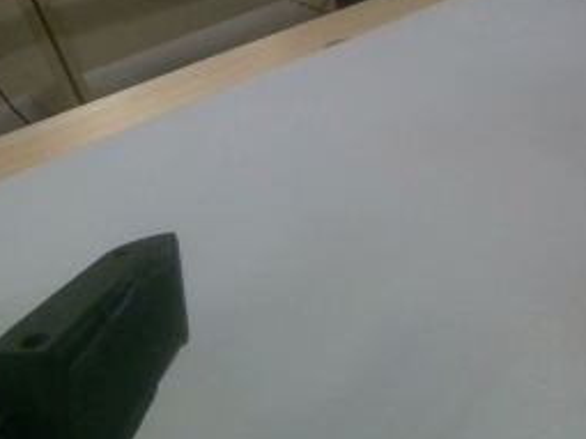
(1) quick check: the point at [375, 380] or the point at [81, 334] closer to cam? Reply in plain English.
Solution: The point at [81, 334] is closer to the camera.
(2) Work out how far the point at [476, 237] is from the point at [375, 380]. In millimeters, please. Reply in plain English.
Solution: Approximately 102 mm.
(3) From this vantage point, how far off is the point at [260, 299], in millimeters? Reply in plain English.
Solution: The point at [260, 299] sits about 254 mm away.
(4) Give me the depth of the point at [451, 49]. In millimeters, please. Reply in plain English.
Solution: About 424 mm.
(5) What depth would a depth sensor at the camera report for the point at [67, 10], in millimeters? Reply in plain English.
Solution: It's about 1318 mm away.
